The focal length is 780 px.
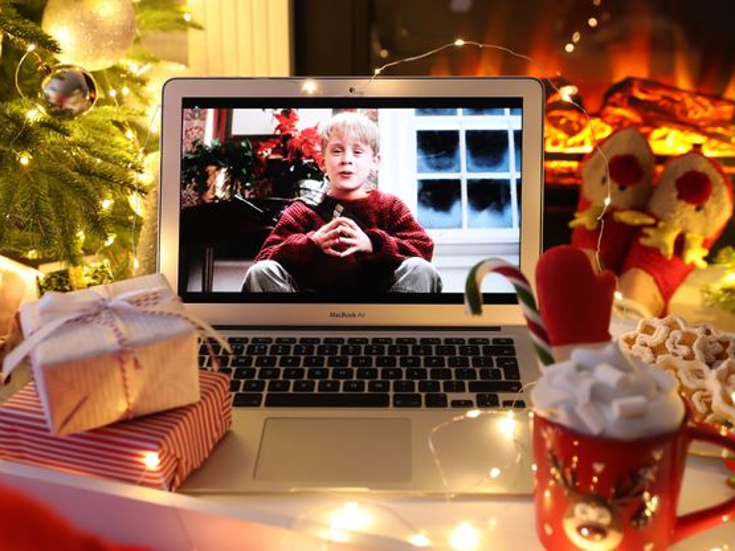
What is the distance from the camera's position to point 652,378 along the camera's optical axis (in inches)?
17.4

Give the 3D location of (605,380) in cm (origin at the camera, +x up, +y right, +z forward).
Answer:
(-6, 13, 43)

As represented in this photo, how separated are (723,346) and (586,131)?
1.36m

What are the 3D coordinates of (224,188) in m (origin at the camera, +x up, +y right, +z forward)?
(0.10, -0.16, 0.87)

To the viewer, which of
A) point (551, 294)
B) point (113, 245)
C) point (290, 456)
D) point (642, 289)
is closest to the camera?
point (551, 294)

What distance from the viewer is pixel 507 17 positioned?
186cm

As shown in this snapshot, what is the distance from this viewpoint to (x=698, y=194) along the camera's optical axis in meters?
1.62

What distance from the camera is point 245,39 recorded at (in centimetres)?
177

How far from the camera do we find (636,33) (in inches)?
74.0

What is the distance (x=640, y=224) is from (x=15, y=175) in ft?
4.09

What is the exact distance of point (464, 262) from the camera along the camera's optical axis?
87cm

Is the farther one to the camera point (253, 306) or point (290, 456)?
point (253, 306)

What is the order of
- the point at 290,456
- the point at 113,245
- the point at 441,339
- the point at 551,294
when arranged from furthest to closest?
the point at 113,245
the point at 441,339
the point at 290,456
the point at 551,294

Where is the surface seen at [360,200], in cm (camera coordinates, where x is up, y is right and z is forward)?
(8, -1, 87)

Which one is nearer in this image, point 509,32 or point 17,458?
point 17,458

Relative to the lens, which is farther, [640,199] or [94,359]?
[640,199]

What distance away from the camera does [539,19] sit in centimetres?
186

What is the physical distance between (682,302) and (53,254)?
1.46m

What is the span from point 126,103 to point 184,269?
2.41 ft

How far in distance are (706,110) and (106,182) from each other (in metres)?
1.48

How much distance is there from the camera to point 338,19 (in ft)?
6.05

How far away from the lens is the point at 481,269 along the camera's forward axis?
51cm

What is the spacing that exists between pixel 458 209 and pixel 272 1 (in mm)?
1094
